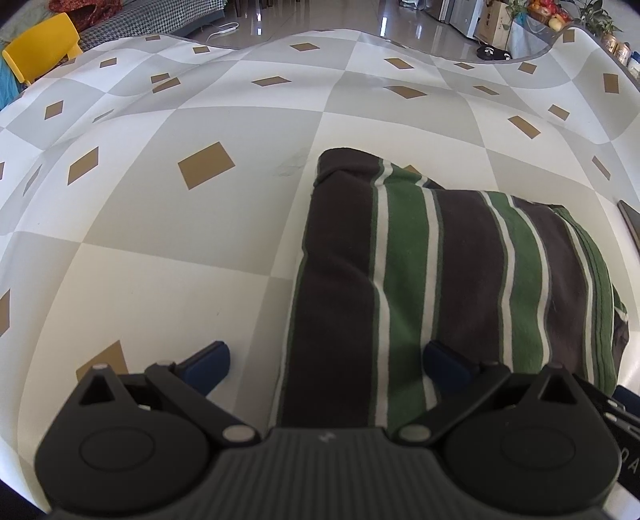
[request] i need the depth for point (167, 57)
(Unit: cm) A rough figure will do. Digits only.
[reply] 51
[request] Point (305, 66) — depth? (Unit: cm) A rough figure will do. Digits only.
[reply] 38
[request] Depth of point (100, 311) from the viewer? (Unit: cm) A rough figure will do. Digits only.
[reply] 16
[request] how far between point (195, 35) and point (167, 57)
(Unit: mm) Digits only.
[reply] 1161
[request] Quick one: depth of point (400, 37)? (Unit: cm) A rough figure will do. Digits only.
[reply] 147
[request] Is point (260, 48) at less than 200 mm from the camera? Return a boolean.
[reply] False
